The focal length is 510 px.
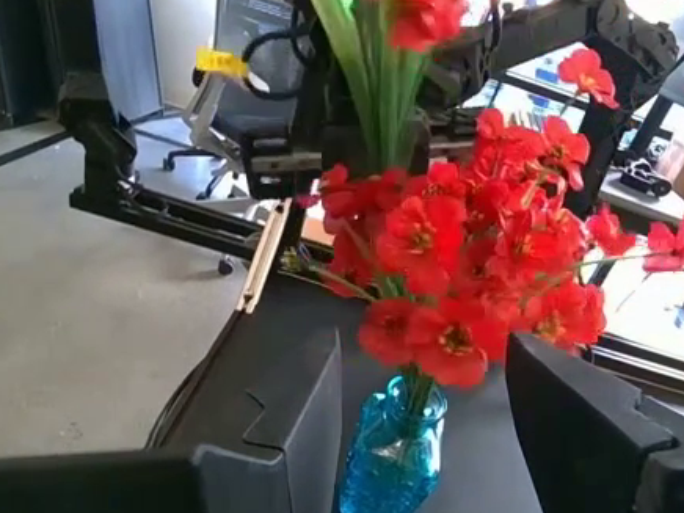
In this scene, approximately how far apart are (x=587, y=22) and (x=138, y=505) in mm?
531

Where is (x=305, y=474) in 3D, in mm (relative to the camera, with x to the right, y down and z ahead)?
(-5, 29, 69)

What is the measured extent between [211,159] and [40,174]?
0.838 meters

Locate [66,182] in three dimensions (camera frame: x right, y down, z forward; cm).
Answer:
(-126.6, -34.1, 250.6)

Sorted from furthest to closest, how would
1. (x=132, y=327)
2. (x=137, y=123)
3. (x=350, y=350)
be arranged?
(x=137, y=123) > (x=132, y=327) > (x=350, y=350)

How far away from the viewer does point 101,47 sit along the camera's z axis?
2777mm

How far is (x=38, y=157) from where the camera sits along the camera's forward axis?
265.5cm

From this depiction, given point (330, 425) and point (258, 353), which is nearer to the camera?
point (330, 425)

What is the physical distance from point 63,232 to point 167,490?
7.782ft

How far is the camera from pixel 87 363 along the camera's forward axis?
62.51 inches

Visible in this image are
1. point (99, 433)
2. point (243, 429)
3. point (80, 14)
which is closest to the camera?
point (243, 429)

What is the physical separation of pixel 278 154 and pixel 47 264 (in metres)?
1.895

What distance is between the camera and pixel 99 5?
2.702 meters

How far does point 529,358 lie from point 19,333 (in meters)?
1.851

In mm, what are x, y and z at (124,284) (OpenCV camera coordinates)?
(-783, 104, 1944)

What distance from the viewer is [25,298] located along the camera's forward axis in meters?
1.767

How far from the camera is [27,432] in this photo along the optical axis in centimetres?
135.2

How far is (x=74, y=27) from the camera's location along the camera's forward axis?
2.737m

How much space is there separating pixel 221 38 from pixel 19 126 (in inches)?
48.15

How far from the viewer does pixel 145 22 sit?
3059 mm

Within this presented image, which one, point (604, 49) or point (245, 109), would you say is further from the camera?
point (245, 109)

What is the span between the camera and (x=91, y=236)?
2166 millimetres

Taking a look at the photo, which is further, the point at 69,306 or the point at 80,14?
the point at 80,14
